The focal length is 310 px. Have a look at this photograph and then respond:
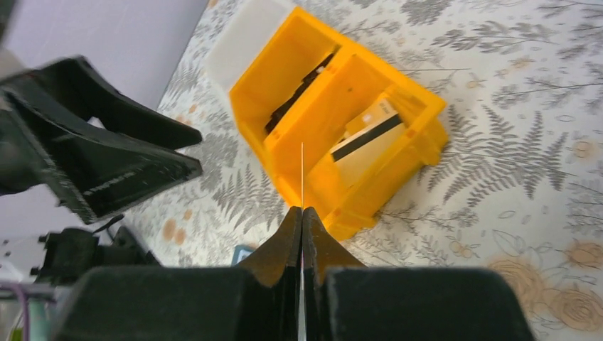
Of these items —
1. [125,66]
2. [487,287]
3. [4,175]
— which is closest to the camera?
[487,287]

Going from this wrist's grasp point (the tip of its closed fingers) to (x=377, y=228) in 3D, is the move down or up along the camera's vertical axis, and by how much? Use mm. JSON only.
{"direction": "down", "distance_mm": 38}

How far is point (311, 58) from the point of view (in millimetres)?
420

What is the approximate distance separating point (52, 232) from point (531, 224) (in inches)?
24.21

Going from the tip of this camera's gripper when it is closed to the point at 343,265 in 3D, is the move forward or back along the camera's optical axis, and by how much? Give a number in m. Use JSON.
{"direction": "back", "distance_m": 0.072}

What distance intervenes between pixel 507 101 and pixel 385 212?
153 millimetres

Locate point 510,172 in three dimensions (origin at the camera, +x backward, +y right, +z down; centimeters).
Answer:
(-26.3, 17.8, -0.2)

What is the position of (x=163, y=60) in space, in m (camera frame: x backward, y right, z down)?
(-0.766, -0.352, -0.286)

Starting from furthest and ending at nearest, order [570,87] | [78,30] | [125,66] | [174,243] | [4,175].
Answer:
[125,66]
[78,30]
[174,243]
[570,87]
[4,175]

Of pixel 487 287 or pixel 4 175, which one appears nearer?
pixel 487 287

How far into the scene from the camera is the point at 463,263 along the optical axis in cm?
26.5

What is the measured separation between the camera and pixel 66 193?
0.201 metres

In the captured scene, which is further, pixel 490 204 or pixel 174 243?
pixel 174 243

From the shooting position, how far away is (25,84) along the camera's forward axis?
0.179 m

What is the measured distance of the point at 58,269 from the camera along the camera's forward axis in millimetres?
455

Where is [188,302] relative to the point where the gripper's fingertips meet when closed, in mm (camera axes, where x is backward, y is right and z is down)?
(118, -11, -5)

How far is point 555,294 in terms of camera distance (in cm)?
22.5

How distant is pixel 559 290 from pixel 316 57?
35.6 cm

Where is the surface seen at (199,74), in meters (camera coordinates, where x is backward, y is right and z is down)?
(-0.637, -0.218, -0.206)

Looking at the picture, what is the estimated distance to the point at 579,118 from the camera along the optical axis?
24.5cm

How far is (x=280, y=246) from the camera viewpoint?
92 millimetres

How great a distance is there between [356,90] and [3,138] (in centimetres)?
29.2

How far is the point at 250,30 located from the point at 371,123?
35.6cm

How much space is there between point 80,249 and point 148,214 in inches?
5.25

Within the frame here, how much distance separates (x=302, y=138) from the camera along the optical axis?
34.1 cm

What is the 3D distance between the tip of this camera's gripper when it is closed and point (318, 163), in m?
0.232

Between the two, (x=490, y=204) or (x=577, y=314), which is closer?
(x=577, y=314)
